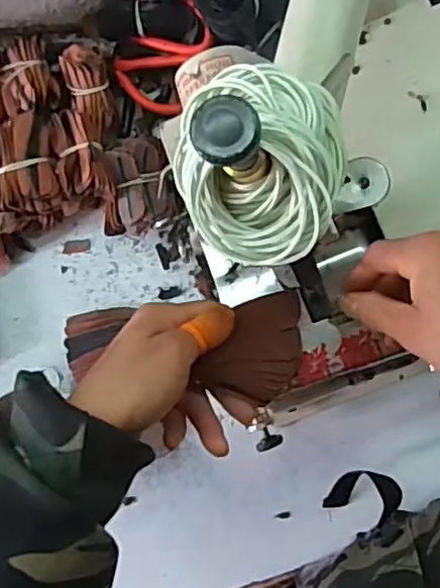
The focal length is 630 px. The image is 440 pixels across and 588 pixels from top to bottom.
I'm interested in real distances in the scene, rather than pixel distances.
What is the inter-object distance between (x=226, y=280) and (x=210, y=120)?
23.6 cm

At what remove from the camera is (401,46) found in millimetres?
415

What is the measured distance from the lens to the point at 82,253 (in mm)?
621

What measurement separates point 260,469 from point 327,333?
195 mm

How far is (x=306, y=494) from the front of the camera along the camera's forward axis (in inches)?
21.52

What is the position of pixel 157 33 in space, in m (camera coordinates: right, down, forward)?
(-0.054, -0.235, 0.572)

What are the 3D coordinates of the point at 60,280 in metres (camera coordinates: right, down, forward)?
(-0.148, -0.014, 0.623)

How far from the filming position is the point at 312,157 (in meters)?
0.225

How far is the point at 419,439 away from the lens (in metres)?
0.522

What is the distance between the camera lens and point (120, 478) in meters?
0.357

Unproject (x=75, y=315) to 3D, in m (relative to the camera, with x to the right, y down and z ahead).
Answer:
(-0.132, 0.019, 0.612)

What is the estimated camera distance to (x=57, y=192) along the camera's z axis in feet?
1.827

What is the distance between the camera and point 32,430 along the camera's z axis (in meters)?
0.330

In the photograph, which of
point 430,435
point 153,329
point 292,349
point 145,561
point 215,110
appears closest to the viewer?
point 215,110

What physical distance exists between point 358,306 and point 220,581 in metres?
0.322

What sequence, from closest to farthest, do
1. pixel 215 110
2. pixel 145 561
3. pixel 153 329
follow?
pixel 215 110 → pixel 153 329 → pixel 145 561

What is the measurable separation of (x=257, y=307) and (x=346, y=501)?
0.729ft

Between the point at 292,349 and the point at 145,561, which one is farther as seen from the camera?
the point at 145,561

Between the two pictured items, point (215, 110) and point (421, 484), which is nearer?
point (215, 110)

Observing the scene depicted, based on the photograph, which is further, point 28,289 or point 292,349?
point 28,289

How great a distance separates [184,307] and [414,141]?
0.189 meters

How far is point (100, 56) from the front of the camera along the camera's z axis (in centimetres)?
56.7

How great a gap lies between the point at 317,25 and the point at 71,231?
14.78 inches
